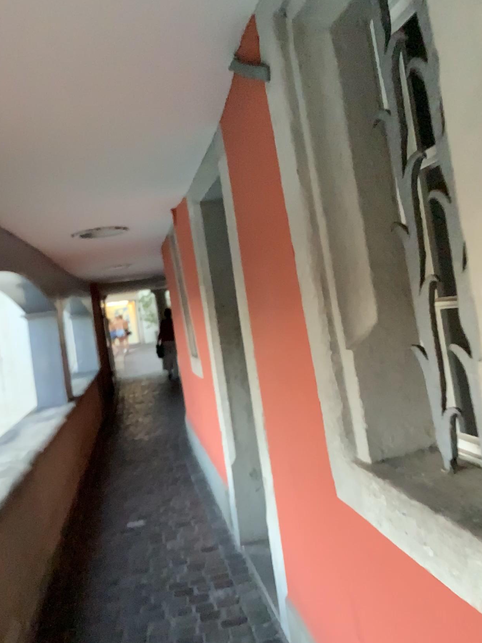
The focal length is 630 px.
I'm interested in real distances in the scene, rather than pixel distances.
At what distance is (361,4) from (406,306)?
61cm

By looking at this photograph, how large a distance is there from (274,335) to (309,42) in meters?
0.83

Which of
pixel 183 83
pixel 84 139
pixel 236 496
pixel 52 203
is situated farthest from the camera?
pixel 236 496

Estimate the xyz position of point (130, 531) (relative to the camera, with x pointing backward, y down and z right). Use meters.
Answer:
(-3.86, 1.29, -0.67)

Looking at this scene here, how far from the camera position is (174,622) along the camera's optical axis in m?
2.70

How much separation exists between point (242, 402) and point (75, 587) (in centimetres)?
128

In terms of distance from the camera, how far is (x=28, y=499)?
122 inches

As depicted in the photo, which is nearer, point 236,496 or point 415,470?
point 415,470

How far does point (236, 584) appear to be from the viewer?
9.85ft

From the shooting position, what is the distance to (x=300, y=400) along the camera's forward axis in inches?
67.7

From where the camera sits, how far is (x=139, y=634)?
265 centimetres

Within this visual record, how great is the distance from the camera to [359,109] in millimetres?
1331

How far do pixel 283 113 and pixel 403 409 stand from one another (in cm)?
70

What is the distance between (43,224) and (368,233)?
2.89m

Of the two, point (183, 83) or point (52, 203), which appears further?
point (52, 203)

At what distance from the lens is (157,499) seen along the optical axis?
4.39 m

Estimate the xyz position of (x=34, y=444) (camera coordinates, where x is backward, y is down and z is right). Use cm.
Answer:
(-393, 76, -129)

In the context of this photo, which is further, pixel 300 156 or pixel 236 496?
pixel 236 496

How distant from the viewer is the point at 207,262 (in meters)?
3.38

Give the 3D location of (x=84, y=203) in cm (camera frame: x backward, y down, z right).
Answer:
(-331, -62, -82)

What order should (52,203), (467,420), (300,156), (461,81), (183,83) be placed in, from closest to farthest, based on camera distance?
(461,81)
(467,420)
(300,156)
(183,83)
(52,203)

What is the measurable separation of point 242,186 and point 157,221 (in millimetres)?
2513

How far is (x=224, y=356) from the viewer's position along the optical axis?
3.48 m
